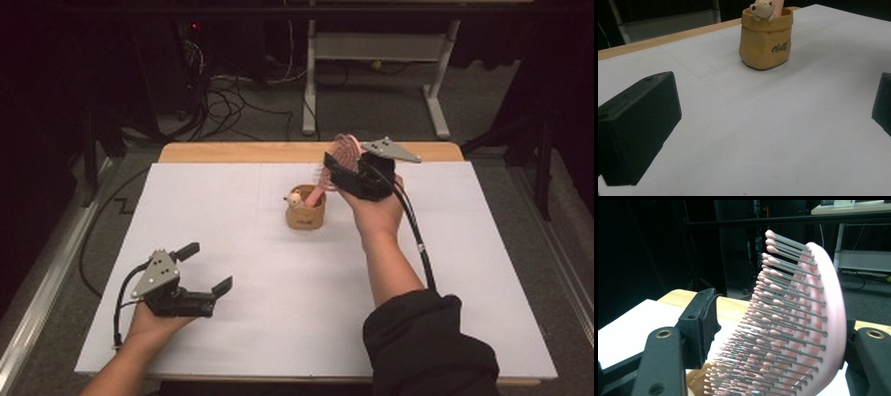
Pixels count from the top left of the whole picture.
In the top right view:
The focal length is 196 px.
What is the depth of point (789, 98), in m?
0.245
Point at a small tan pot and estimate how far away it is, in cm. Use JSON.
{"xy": [765, 41], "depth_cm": 27.2}
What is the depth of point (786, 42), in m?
0.292
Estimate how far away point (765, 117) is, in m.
0.216
